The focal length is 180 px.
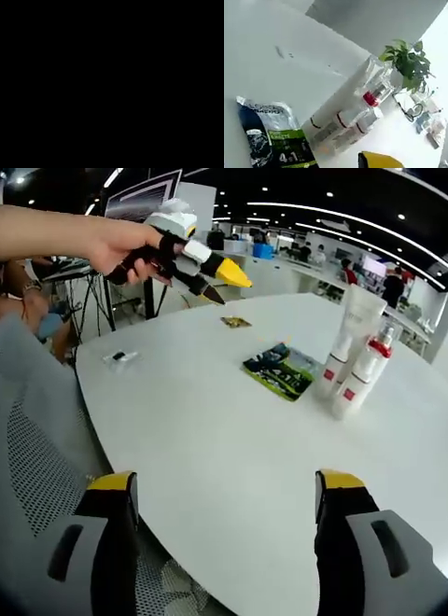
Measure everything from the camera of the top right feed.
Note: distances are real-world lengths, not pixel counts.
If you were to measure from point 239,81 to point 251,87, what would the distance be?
0.025 meters

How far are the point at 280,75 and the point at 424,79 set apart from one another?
102.5 centimetres

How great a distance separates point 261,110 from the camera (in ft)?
0.946

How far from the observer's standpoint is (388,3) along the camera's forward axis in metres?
2.718

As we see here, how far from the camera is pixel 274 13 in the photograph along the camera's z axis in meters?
0.719

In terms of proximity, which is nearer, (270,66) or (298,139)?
(298,139)

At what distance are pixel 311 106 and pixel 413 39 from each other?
2521mm

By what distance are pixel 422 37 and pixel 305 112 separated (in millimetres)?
2593

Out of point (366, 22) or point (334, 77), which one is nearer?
point (334, 77)

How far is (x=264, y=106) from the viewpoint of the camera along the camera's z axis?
30.3 cm

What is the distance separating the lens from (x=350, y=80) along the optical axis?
28.7 centimetres

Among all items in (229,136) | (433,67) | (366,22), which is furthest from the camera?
(366,22)

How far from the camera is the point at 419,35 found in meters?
2.446

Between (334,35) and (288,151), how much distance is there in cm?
102.3

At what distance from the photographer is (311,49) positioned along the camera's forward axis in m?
0.683

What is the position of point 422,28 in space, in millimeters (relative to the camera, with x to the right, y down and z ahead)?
(1343, -771, 2414)

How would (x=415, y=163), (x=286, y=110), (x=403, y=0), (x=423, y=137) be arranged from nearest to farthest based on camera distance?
1. (x=286, y=110)
2. (x=415, y=163)
3. (x=423, y=137)
4. (x=403, y=0)

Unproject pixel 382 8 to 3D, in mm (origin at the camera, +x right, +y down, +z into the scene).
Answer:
(828, -1217, 2776)

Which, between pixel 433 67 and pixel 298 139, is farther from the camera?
pixel 433 67

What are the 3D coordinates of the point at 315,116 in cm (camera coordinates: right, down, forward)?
(-3.4, 5.7, 31.0)

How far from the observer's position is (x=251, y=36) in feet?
1.458

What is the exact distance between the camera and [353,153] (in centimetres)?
39.5

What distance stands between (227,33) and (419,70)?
1086 millimetres
